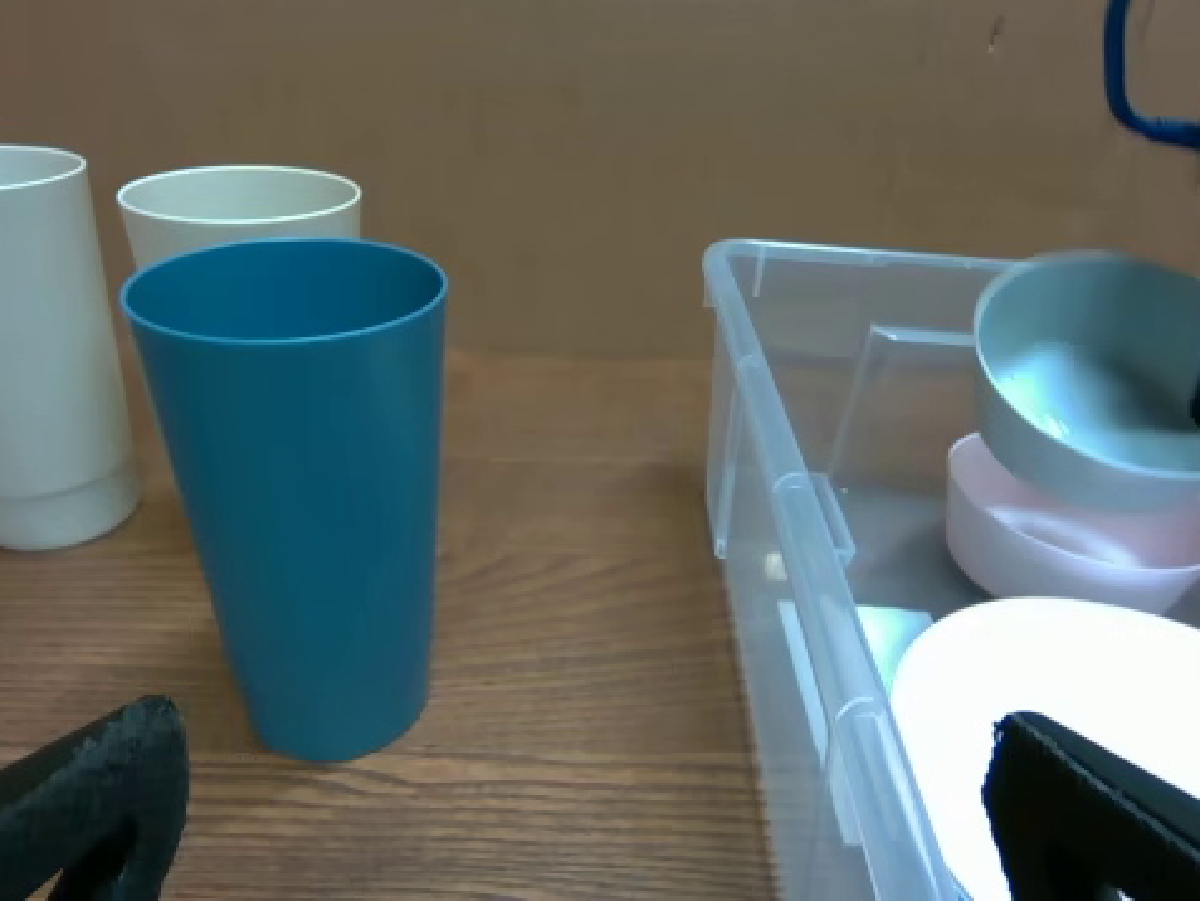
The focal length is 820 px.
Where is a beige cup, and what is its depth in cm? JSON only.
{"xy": [184, 197], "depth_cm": 33.1}
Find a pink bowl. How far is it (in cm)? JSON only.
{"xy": [1035, 547], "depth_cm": 34.8}
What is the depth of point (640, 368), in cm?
60.7
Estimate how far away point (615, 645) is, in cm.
35.3
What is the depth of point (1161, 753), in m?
0.293
